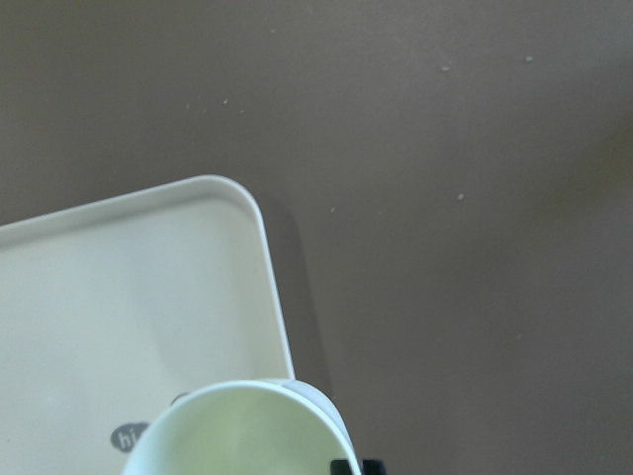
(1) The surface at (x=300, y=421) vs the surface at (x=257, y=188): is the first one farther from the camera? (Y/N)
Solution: N.
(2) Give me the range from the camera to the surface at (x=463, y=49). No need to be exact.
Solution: 265 mm.
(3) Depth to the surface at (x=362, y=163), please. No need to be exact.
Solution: 266 mm.
